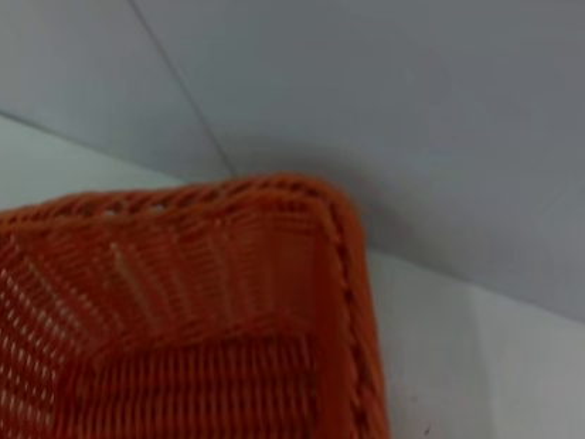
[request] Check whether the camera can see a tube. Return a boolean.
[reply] false
